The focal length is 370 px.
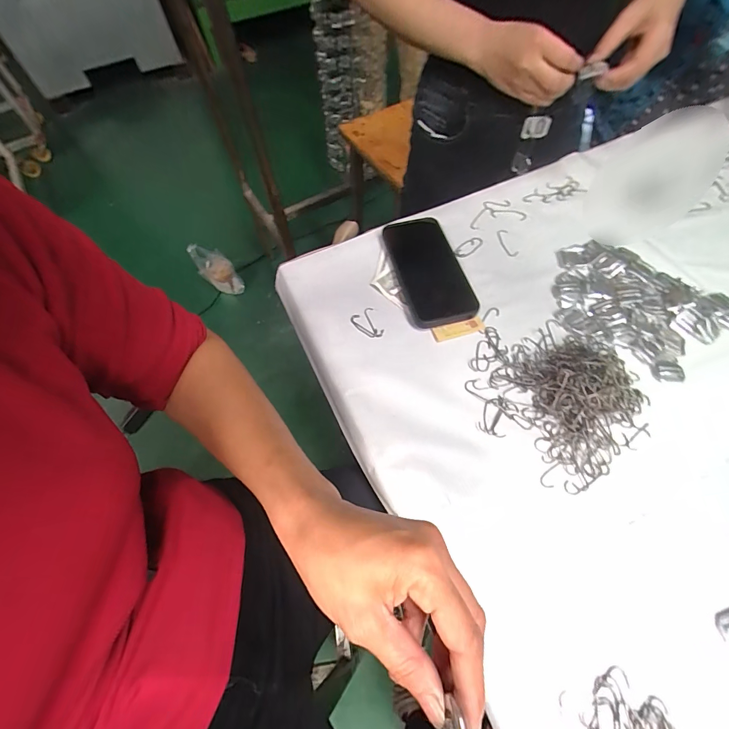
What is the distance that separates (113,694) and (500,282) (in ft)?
1.71

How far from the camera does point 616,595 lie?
1.024ft

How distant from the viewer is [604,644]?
0.969 feet

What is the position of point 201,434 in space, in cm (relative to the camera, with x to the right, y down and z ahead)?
(-12.9, 5.6, 29.3)

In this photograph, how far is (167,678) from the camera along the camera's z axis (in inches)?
9.74

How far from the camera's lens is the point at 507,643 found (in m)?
0.30

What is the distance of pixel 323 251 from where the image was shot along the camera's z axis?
0.51m

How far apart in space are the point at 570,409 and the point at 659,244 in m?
0.33

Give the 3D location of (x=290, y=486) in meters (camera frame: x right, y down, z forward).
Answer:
(-0.045, 0.074, 0.225)

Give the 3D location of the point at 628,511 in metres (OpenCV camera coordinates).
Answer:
(0.244, 0.136, 0.342)

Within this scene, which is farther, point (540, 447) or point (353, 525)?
point (540, 447)

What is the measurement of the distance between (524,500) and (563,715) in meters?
0.15

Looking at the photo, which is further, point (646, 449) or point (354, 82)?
point (354, 82)

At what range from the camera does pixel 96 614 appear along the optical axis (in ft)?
0.65

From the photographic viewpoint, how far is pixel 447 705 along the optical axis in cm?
17.5

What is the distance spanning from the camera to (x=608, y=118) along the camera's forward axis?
98.4 centimetres

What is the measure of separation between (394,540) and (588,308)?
0.40 m

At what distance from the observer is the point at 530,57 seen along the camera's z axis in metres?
0.47

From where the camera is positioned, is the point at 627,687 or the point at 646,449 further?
the point at 646,449

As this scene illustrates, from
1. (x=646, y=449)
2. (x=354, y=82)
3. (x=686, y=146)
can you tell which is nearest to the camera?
(x=646, y=449)

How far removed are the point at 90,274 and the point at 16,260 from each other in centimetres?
4.4

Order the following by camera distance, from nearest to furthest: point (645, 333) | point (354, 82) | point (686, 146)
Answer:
1. point (645, 333)
2. point (686, 146)
3. point (354, 82)

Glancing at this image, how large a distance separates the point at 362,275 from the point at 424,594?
15.01 inches
